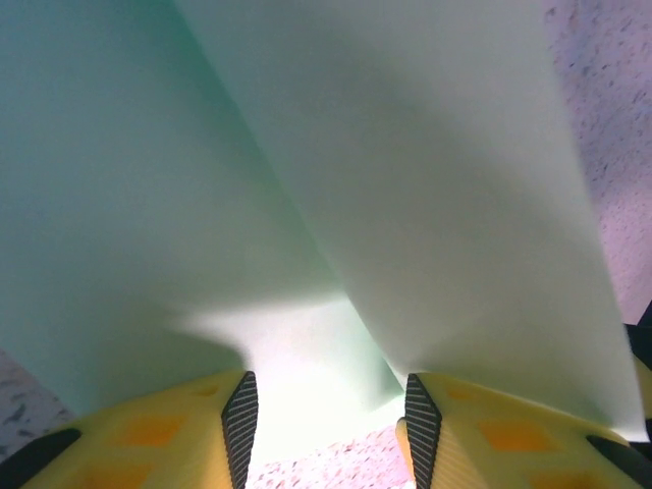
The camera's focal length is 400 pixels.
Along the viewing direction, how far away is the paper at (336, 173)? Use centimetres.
8.4 cm
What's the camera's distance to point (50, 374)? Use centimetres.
6.6 cm
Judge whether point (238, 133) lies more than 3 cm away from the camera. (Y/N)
Y
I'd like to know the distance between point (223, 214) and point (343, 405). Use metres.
0.085 m
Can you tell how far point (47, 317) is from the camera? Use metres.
0.062 m
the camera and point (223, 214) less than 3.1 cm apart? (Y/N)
N
